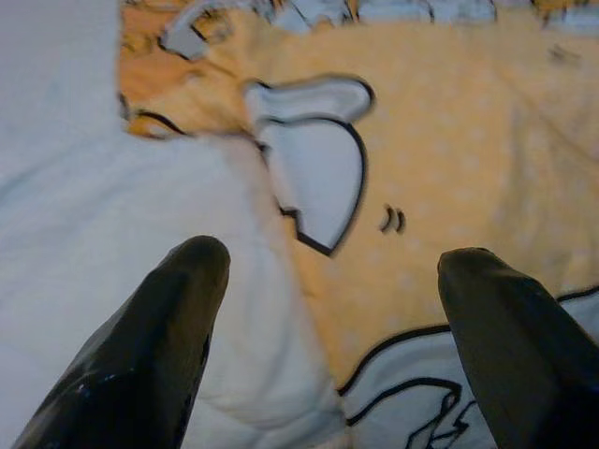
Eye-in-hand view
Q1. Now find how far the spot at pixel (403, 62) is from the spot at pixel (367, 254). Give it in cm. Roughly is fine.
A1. About 18 centimetres.

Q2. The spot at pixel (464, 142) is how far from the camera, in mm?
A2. About 279 millimetres.

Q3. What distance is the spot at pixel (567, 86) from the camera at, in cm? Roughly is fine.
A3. About 29 centimetres.

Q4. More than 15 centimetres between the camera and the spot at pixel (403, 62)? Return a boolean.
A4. True

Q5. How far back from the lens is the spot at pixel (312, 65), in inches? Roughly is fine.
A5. About 13 inches.

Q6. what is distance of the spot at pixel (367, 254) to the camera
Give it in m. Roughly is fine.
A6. About 0.25 metres.

